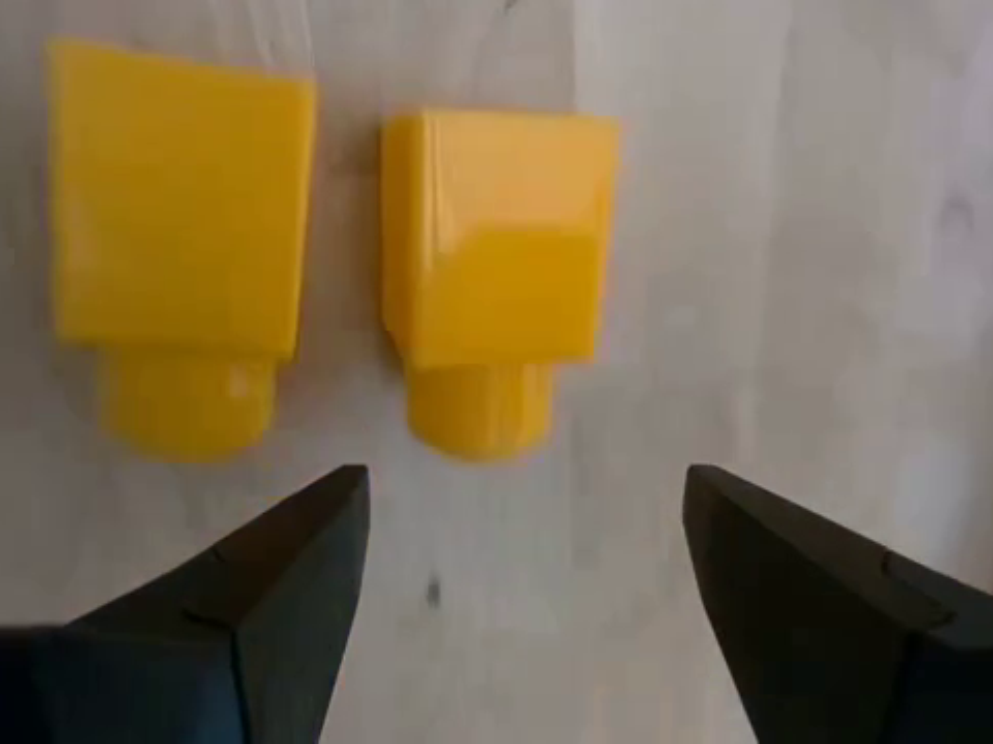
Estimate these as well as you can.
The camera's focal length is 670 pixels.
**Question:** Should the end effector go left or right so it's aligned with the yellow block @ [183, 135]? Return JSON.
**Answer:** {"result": "left"}

